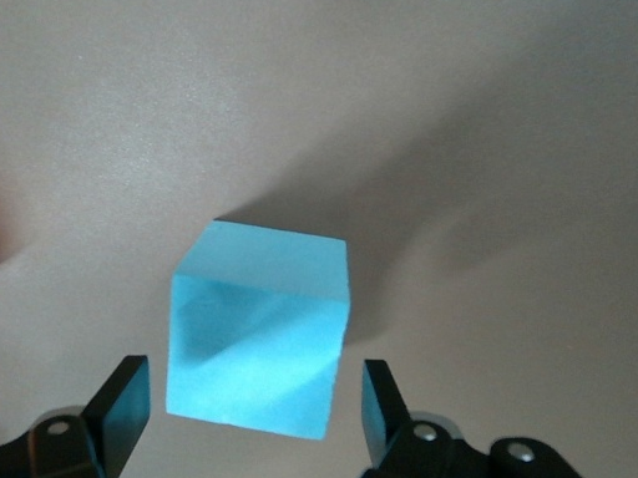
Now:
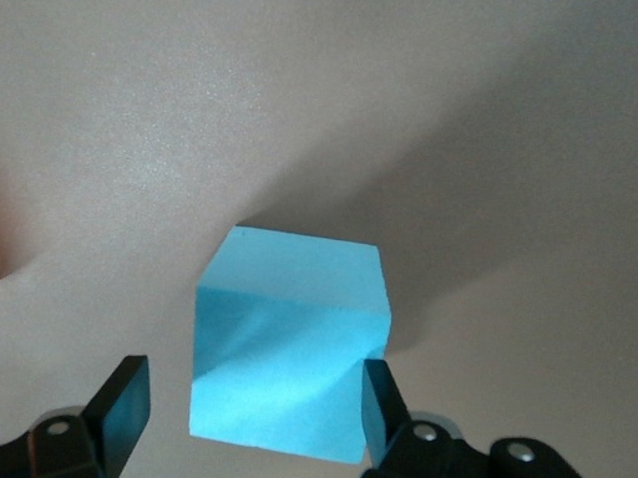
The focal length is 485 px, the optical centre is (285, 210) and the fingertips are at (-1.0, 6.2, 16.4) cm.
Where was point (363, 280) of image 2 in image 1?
[328, 271]
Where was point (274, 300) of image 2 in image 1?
[244, 288]
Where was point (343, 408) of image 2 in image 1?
[307, 388]
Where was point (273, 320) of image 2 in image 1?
[243, 307]
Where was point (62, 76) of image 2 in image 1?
[51, 77]
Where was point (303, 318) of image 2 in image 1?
[270, 305]
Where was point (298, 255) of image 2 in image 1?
[270, 248]
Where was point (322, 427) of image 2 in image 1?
[289, 406]
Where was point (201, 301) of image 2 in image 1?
[177, 290]
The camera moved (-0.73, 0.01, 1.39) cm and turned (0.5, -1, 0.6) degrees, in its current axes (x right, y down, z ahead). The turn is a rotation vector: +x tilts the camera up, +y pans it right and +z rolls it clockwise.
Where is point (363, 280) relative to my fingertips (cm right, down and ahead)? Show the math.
Match in image 1: (328, 271)
Lens distortion: small
Without the rotation = (328, 271) rotated by (-0.5, 1, -0.6) degrees = (337, 275)
Parallax in x = 337 - 363 = -26 px
Pixels from centre = 337 - 285 = 52 px
Depth = (focal length * move right - pixels from centre * move ahead) / parallax = (485 * (-0.73) - 52 * 1.39) / (-26) = (-354.05 - 72.28) / (-26) = -426.33 / (-26) = 16.4 cm
Right of the camera = (x - centre x) * depth / focal length = (363 - 285) * 16.4 / 485 = 2.6 cm
Down from the camera = (y - centre y) * depth / focal length = (280 - 210) * 16.4 / 485 = 2.4 cm
Offset = (right, down, depth) - fingertips = (2.6, 2.4, 16.4) - (-1.0, 6.2, 16.4) = (3.6, -3.8, 0.0) cm
Between the fingers? no
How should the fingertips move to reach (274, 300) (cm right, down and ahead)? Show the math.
Match in image 1: (244, 288)
Lens distortion: small
Without the rotation = (244, 288) rotated by (-0.5, 1, -0.6) degrees = (253, 293)
Parallax in x = 253 - 274 = -21 px
Pixels from centre = 253 - 285 = -32 px
Depth = (focal length * move right - pixels from centre * move ahead) / parallax = (485 * (-0.73) - (-32) * 1.39) / (-21) = (-354.05 - (-44.48)) / (-21) = -309.57 / (-21) = 14.7 cm
Right of the camera = (x - centre x) * depth / focal length = (274 - 285) * 14.7 / 485 = -0.3 cm
Down from the camera = (y - centre y) * depth / focal length = (300 - 210) * 14.7 / 485 = 2.7 cm
Offset = (right, down, depth) - fingertips = (-0.3, 2.7, 14.7) - (-1.0, 6.2, 16.4) = (0.7, -3.5, -1.7) cm
Between the fingers? no
